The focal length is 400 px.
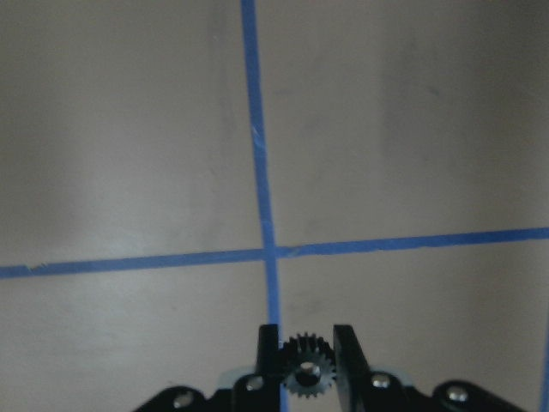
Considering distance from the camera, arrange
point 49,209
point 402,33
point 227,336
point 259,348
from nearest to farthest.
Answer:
point 259,348, point 402,33, point 49,209, point 227,336

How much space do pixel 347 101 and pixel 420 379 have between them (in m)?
0.25

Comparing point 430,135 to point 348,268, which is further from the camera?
point 348,268

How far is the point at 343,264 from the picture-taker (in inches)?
12.65

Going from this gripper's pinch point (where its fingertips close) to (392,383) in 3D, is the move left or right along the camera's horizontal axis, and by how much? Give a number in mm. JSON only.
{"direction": "right", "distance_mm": 21}

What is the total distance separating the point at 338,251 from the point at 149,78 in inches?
7.53

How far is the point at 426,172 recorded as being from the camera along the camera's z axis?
305 millimetres

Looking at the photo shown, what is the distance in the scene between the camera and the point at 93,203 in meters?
0.30

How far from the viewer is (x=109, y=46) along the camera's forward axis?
0.28 metres

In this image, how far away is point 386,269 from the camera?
0.32 metres

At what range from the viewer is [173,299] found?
323mm

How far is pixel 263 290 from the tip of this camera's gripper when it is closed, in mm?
166

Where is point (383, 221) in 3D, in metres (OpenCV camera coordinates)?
(0.085, 0.012, 0.314)

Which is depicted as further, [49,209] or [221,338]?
[221,338]

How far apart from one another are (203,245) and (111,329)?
107 millimetres

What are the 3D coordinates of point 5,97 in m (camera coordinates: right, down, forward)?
(-0.192, -0.077, 0.281)

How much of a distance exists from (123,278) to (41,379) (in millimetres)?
120

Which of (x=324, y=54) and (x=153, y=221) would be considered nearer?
(x=324, y=54)

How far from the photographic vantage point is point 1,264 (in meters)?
0.31

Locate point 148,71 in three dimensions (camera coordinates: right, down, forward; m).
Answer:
(-0.090, -0.095, 0.281)

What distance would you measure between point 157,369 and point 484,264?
286mm

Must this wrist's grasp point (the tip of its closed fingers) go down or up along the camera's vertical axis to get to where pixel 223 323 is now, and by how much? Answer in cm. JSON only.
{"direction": "down", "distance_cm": 3.9}

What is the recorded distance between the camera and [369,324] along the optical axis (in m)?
0.34

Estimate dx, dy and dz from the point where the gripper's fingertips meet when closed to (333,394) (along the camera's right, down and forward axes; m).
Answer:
(0.038, 0.108, 0.191)

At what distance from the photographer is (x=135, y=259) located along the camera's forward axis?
0.31m

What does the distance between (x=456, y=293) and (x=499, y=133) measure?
133 millimetres

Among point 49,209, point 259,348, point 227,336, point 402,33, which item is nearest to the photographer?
point 259,348
